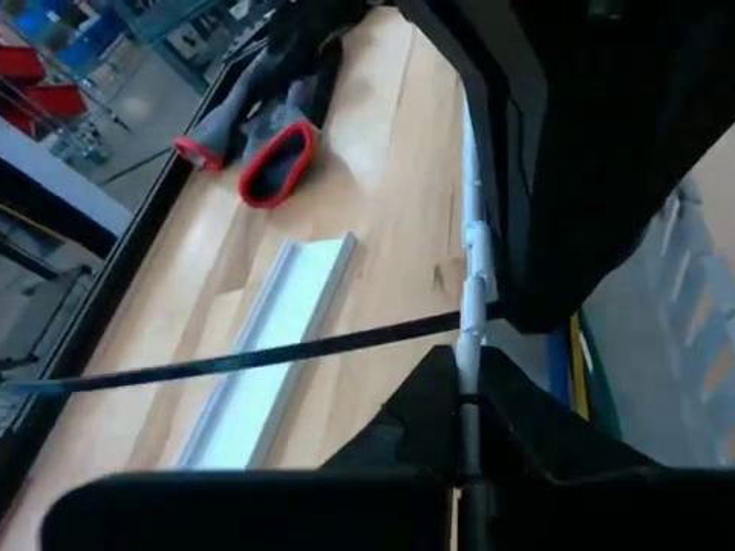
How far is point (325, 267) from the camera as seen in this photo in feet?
0.965

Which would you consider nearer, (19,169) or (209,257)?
(209,257)

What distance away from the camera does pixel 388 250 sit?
0.273m

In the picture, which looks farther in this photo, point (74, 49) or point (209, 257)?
point (74, 49)

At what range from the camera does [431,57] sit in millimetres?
375

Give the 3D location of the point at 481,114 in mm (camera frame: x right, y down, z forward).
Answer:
(24, -34, 103)

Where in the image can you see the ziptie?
(259, 357)

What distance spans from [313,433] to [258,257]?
152 millimetres

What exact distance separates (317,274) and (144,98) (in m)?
4.271

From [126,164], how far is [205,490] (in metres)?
3.840

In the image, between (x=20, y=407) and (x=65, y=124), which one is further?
(x=65, y=124)

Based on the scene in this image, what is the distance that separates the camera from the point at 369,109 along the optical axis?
0.381 metres

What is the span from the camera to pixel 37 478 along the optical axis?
341 millimetres

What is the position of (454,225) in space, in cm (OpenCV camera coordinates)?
(4.5, -2.6, 25.6)

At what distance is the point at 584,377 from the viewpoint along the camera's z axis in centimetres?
14.8

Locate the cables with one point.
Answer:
(475, 251)

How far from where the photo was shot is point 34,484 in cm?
33.8

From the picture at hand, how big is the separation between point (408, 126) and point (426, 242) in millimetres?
114

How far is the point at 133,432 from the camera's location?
1.018ft
